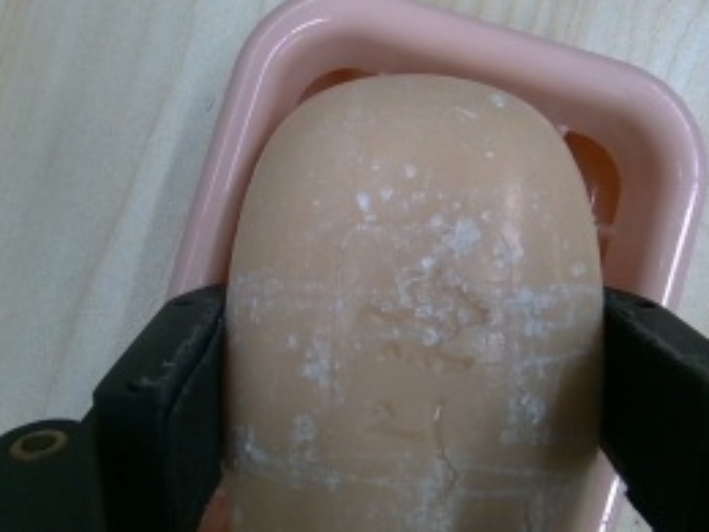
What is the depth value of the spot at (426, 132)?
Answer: 7.9 cm
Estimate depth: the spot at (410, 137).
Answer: 7.9 cm
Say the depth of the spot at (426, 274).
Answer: 7.5 cm
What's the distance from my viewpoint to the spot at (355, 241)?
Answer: 7.6 cm
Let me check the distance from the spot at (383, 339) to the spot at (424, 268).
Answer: 1.0 cm
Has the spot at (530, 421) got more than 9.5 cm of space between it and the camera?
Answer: no
